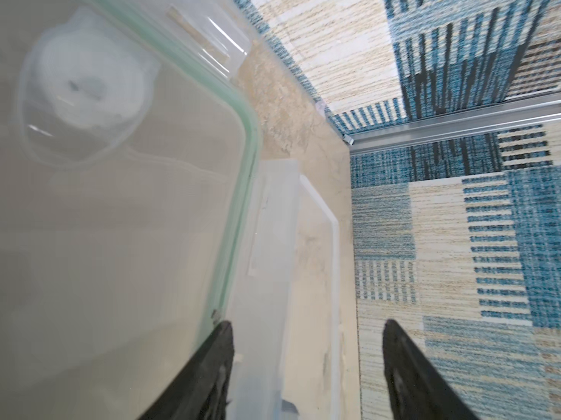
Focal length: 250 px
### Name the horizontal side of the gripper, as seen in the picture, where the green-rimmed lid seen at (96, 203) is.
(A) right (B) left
B

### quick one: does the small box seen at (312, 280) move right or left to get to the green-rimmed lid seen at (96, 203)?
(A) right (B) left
B

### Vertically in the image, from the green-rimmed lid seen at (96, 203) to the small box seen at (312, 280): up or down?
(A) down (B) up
A

